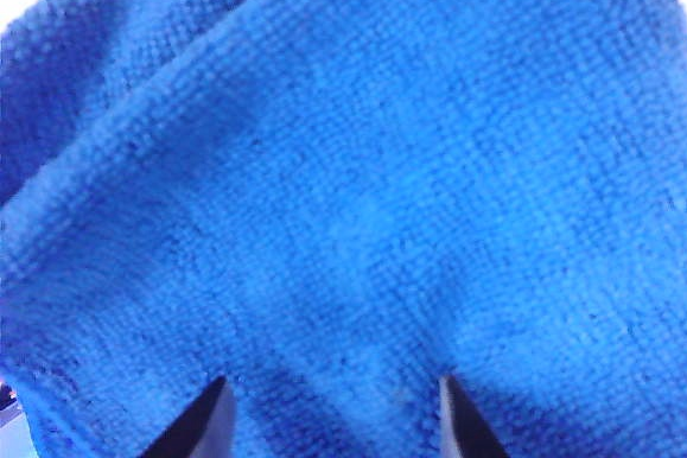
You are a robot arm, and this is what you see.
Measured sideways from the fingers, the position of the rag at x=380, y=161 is 0.7 centimeters to the right.
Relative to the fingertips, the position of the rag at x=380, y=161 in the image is higher.
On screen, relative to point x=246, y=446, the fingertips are higher.
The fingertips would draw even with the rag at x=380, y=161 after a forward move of 2.6 centimeters.
